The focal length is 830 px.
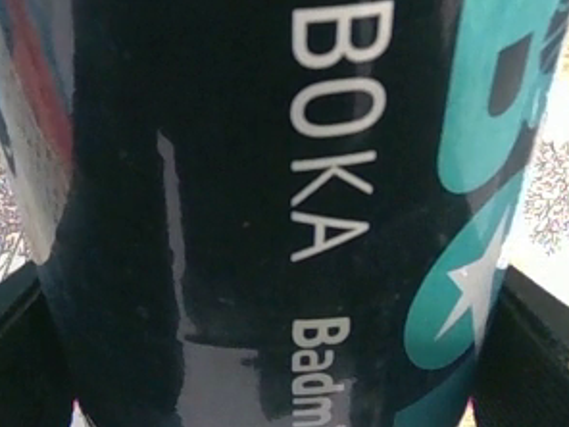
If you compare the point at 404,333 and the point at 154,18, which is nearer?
the point at 154,18

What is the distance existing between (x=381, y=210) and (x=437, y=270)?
0.046 ft

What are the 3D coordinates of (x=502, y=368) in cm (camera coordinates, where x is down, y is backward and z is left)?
(2.1, -11.5, -3.0)

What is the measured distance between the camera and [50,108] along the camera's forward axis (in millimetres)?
70

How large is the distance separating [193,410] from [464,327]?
0.108ft

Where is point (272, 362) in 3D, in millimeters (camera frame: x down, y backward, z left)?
(15, -88, 1)

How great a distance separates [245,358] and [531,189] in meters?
0.266

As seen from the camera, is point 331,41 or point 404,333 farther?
point 404,333

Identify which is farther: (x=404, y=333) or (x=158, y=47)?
(x=404, y=333)

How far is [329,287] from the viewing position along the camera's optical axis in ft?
0.262

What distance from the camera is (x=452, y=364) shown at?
0.103m

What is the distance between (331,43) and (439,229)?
27 mm

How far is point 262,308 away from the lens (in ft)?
0.265

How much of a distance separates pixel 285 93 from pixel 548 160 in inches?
11.41

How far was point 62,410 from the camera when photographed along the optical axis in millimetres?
126

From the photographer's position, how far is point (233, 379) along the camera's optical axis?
0.295 ft

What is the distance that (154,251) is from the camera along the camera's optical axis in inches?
3.02

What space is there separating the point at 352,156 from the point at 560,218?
284 mm

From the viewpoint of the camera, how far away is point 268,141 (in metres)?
0.065

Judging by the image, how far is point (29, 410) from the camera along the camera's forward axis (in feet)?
0.360

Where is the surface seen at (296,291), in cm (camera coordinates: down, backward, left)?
(0.7, -7.9, -0.1)
